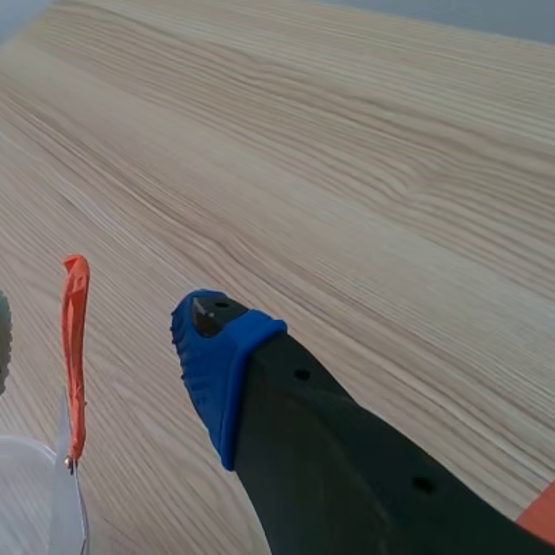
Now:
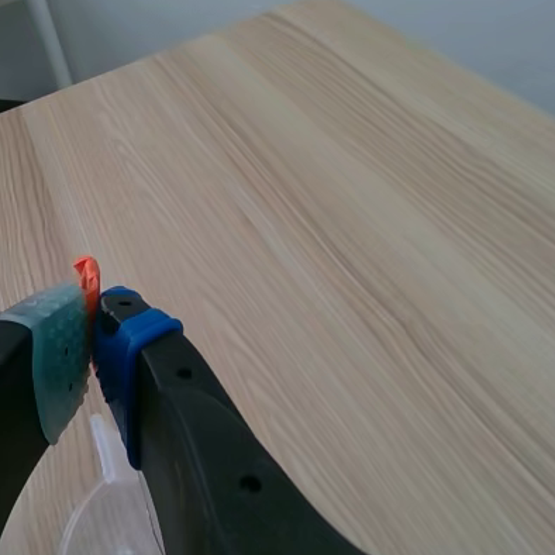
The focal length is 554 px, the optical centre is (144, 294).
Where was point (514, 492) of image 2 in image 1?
[346, 365]
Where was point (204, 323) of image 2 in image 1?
[39, 312]
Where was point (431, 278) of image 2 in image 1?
[238, 189]
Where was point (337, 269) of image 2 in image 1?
[152, 214]
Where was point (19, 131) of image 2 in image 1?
out of view
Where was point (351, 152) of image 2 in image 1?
[149, 100]
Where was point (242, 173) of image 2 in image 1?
[55, 157]
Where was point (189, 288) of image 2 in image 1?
[21, 284]
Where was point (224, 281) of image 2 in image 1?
[52, 265]
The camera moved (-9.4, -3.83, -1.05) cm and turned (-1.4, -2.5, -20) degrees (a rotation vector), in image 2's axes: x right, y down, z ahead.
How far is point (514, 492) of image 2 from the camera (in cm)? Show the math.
Match in image 1: (346, 365)
Lens distortion: too large to triangulate
Estimated depth ≈ 27.3 cm
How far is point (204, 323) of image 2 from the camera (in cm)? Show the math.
Match in image 1: (39, 312)
Lens distortion: small
Without the rotation = (39, 312) rotated by (1.4, 2.5, 20) degrees = (66, 266)
Shift in x = 66 − 204 = -138 px
Pixels from centre = 66 − 144 = -78 px
Depth = (focal length × move right − pixels from centre × move ahead) ÷ shift = (554 × (-9.4) − (-78) × (-1.05)) ÷ (-138) = (-5207.6 − 81.9) ÷ (-138) = -5289.5 ÷ (-138) = 38.3 cm
